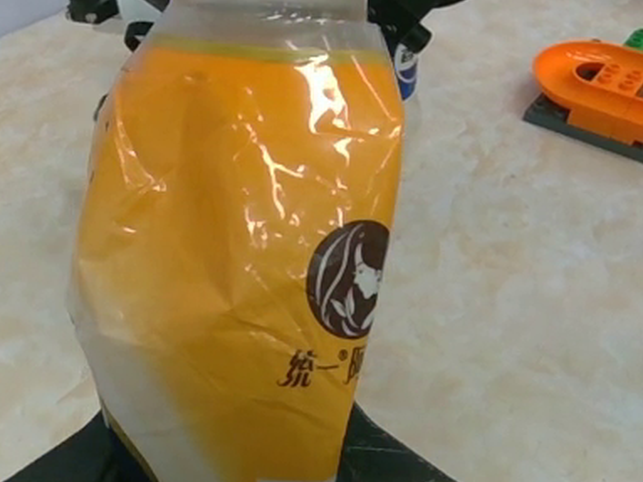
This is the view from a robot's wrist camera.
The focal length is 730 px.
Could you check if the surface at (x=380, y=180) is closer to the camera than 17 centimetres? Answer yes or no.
Yes

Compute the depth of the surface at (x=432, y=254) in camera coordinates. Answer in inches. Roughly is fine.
Depth: 19 inches.

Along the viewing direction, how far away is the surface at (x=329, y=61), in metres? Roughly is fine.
I'd say 0.08 metres.

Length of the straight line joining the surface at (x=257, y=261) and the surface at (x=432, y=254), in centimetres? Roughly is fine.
Best guess: 41 centimetres.

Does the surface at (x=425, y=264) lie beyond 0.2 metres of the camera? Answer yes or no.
Yes

